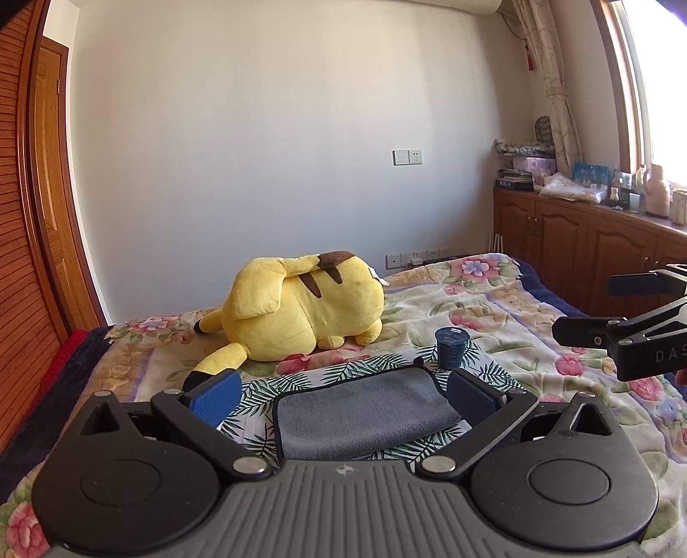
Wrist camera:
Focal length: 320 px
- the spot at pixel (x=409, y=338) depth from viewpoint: 70.1 cm.
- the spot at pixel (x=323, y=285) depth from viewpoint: 67.7 cm.
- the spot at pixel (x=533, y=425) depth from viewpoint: 8.1 cm.
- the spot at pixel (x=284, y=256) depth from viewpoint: 158.6 cm.
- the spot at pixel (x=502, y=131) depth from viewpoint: 154.3 cm.
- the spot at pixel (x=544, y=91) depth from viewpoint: 131.5 cm.
